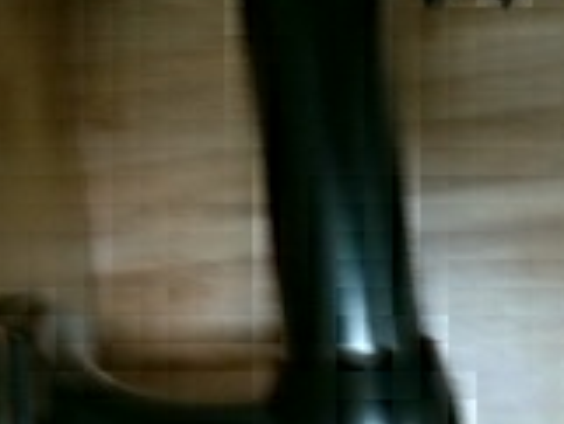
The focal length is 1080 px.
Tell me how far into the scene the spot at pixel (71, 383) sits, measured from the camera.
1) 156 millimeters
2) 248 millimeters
1) 156 millimeters
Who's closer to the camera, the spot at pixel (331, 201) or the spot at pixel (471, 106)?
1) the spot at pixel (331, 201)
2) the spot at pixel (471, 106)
1) the spot at pixel (331, 201)
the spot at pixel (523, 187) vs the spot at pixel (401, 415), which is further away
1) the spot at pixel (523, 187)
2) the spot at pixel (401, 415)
1) the spot at pixel (523, 187)
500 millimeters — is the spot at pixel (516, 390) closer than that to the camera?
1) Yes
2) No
1) Yes
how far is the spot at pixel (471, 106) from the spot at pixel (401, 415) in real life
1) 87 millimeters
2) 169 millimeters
1) 87 millimeters
